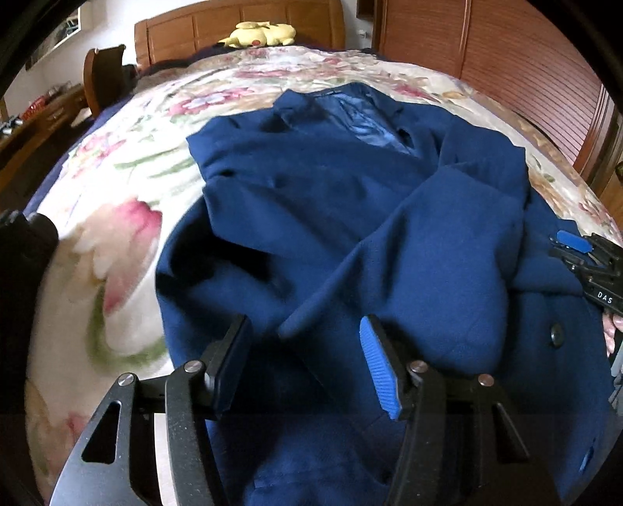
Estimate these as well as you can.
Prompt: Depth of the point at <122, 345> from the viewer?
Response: Approximately 4.5 in.

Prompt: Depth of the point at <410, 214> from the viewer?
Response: Approximately 5.3 in.

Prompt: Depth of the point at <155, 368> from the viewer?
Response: Approximately 4.3 in.

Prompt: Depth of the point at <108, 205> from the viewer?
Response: Approximately 7.8 in.

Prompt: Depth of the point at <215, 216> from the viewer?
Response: Approximately 5.2 in.

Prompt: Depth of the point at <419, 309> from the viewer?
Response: Approximately 4.5 in.

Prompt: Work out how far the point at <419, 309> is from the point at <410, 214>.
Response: Approximately 2.3 in.

